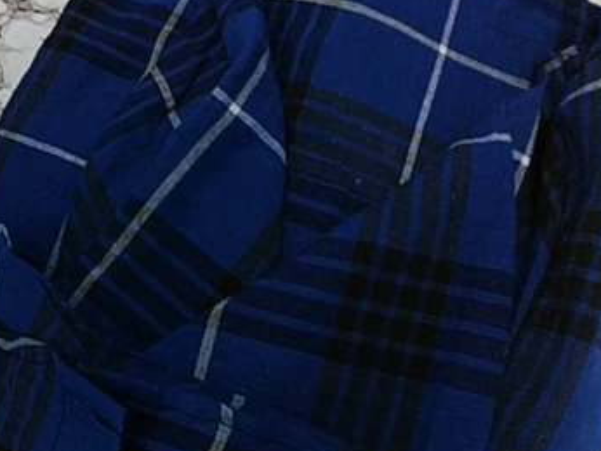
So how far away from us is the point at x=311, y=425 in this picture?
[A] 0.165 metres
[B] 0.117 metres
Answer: A
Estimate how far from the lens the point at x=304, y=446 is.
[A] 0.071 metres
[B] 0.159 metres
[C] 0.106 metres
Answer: B
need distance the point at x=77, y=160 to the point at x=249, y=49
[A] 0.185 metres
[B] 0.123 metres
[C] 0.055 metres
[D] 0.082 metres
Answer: D
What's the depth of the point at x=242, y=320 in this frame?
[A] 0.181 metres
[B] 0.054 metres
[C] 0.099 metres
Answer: A
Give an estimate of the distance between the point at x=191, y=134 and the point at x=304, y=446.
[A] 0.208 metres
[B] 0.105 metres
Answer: B
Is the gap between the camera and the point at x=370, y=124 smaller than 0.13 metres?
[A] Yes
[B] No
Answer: B
